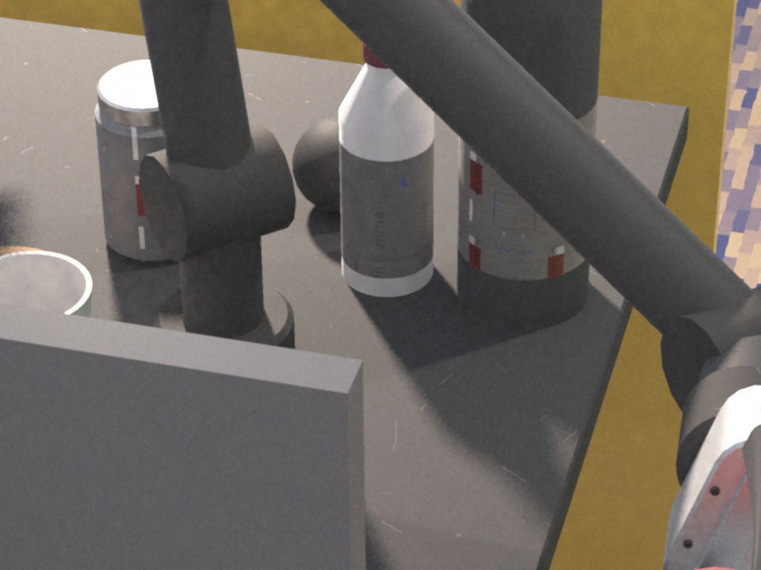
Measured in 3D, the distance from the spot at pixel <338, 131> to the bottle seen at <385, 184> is 0.4 feet.
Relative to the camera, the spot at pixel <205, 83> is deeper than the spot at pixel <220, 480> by 2.0 feet.
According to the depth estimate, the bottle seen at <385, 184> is 5.5 feet from the camera.
